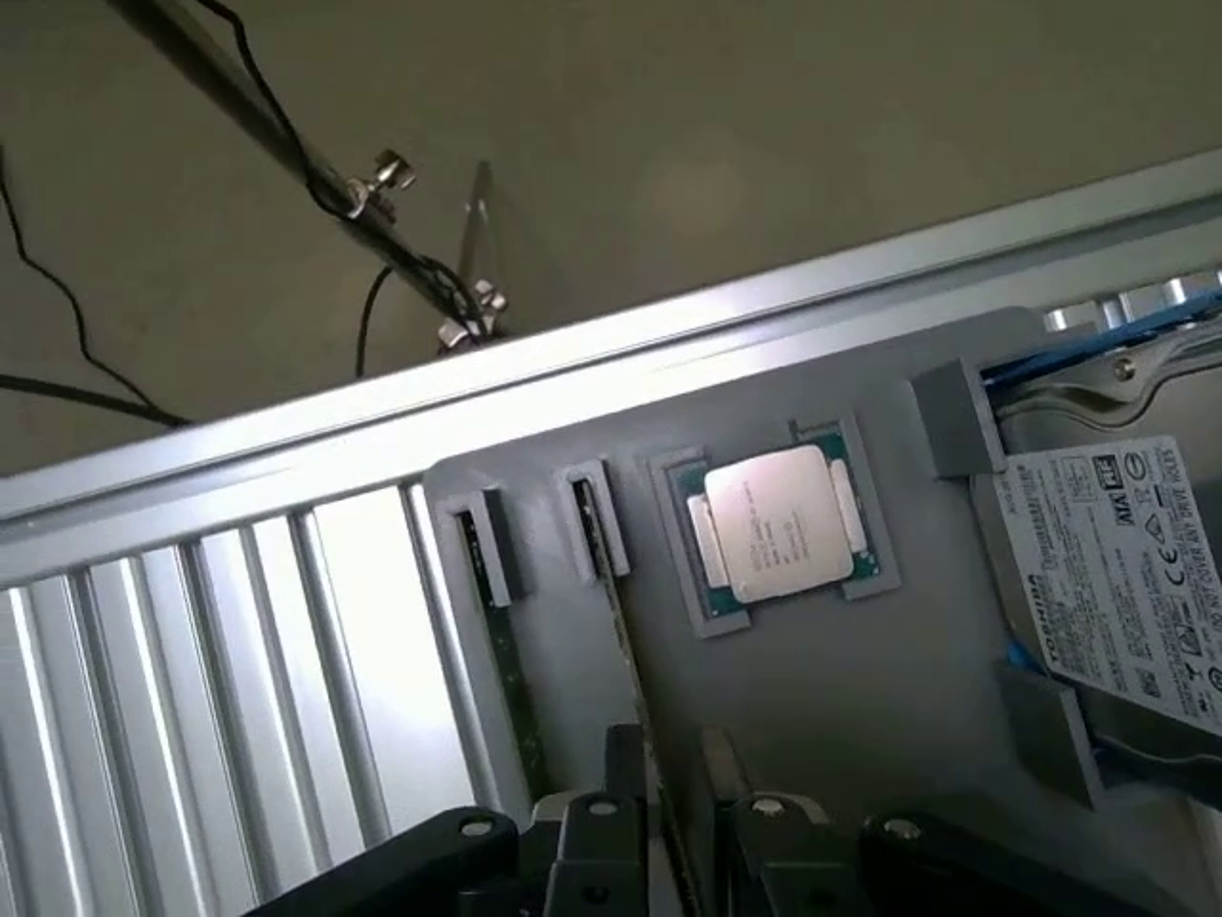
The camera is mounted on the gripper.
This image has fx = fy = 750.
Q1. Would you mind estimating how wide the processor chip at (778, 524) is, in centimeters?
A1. 3.7 cm

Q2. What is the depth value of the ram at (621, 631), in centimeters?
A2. 21.9 cm

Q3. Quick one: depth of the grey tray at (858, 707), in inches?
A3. 9.2 in

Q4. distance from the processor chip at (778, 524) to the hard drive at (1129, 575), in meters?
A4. 0.090 m

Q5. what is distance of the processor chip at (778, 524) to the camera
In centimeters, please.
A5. 22.6 cm

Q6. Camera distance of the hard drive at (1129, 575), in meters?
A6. 0.164 m

